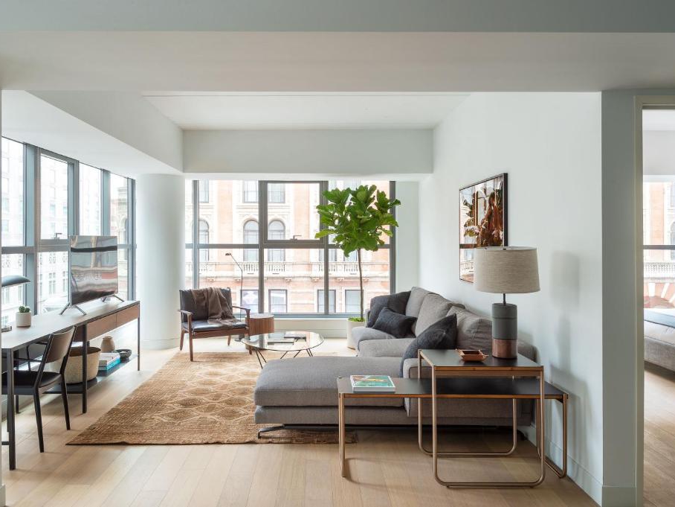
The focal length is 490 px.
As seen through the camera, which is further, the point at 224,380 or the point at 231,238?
the point at 231,238

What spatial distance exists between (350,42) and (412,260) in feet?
18.6

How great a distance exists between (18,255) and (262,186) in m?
3.84

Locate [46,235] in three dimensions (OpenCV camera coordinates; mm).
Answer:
(-2896, -177, 4826)

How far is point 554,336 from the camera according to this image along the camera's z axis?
127 inches

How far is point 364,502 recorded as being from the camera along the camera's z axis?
2.65 metres

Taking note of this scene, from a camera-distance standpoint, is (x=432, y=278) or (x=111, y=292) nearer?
(x=111, y=292)

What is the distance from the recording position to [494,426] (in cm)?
357

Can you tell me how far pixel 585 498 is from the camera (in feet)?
8.96

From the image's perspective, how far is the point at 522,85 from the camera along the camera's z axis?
257cm

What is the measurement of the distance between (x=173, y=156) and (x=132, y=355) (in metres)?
2.48

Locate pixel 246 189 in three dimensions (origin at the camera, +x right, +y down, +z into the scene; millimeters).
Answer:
(-1432, -1003, 7680)

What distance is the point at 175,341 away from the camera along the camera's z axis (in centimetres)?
657

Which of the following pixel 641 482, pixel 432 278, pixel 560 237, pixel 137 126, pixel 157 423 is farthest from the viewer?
pixel 432 278

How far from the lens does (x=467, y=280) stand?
193 inches

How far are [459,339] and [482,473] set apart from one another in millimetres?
932

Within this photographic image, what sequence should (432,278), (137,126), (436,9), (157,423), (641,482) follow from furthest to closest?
(432,278) > (137,126) > (157,423) > (641,482) > (436,9)

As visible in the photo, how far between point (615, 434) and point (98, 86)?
3314mm

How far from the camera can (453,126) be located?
5.54m

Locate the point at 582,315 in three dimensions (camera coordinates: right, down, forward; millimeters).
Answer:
(1415, 357, 2867)

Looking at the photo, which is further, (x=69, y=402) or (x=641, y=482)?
(x=69, y=402)

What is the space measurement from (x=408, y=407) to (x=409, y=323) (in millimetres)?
2105

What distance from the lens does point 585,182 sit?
282 centimetres
